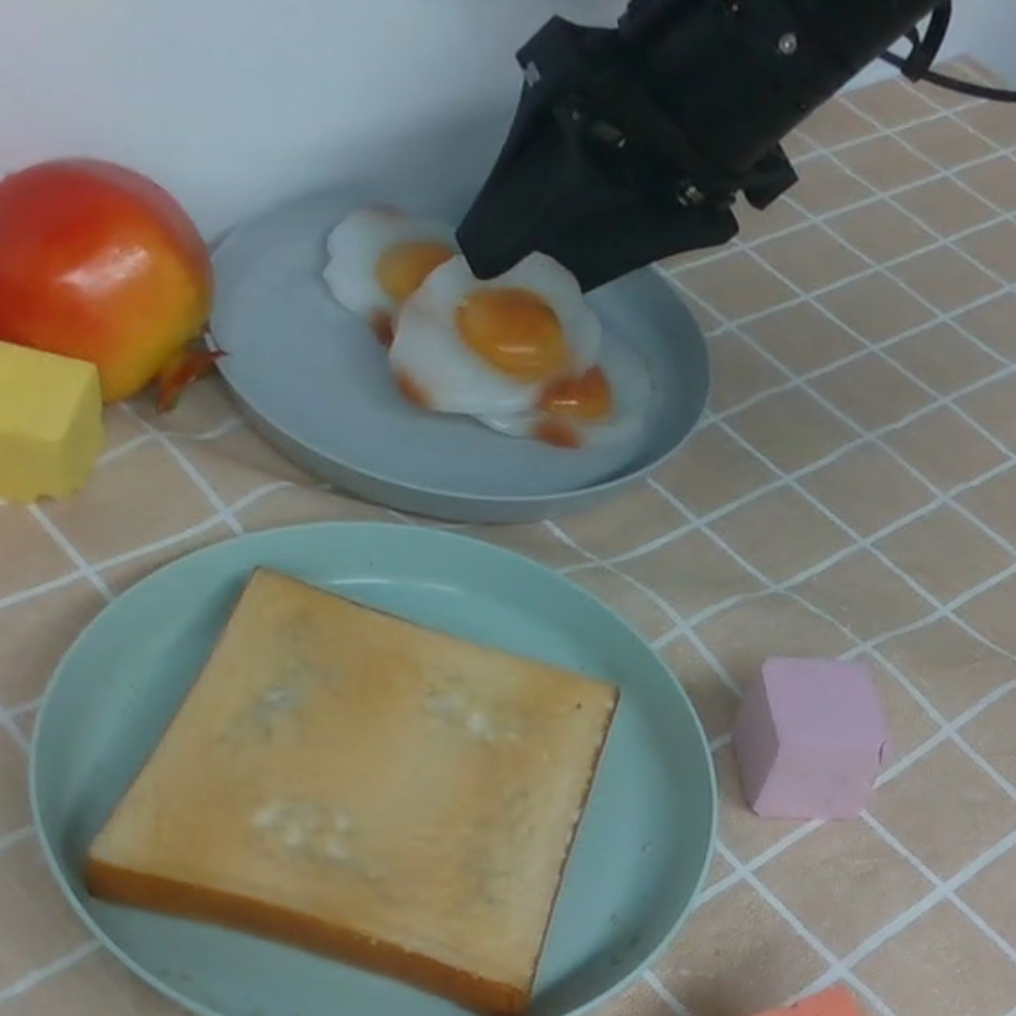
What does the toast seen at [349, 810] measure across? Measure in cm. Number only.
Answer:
11.6
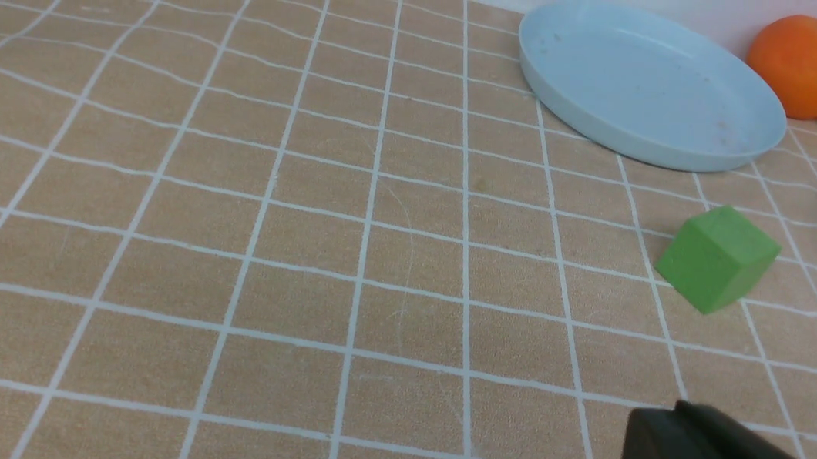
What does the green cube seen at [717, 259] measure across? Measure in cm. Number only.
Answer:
4.5
